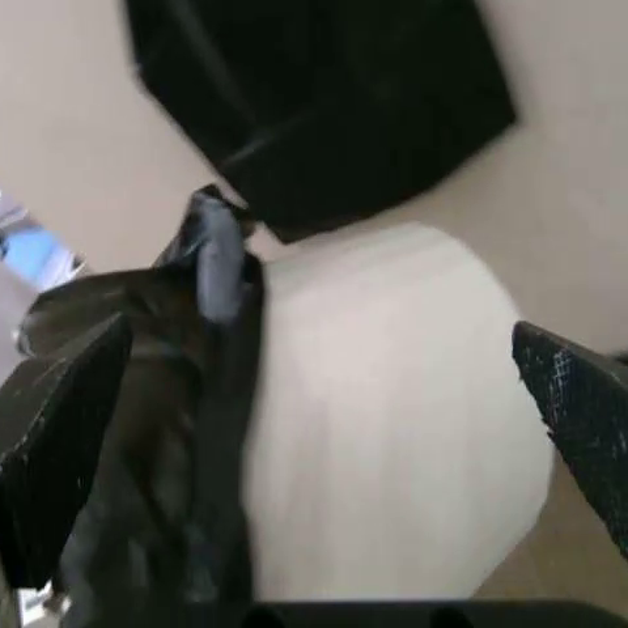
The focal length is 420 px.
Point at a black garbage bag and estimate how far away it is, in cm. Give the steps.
Location: (331, 110)
Opposite edges: (177, 120), (513, 120)
Span in pixels = 513 − 177 = 336 px
Physical span ≈ 33.5 cm
Depth = focal length × physical span ÷ span in pixels = 420 × 33.5 ÷ 336 = 41.9 cm
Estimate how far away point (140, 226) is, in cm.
67.0
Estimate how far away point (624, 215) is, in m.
0.422
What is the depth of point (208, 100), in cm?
44.3
